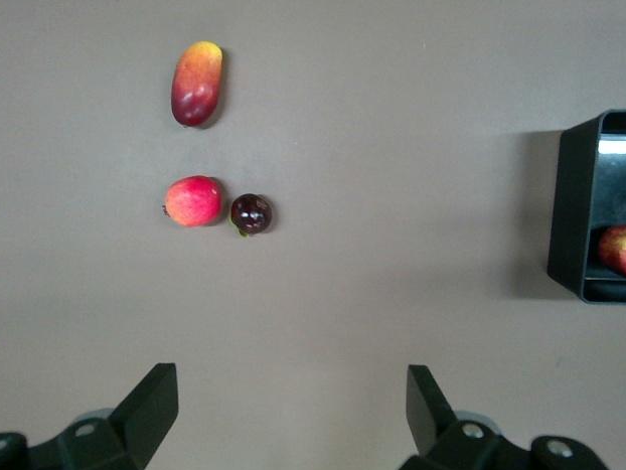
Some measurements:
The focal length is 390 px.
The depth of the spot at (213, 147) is 60.3 centimeters.
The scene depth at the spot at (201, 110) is 55.4 centimeters.
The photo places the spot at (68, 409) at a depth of 68.1 centimeters.
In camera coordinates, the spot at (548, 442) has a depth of 9.8 centimeters.
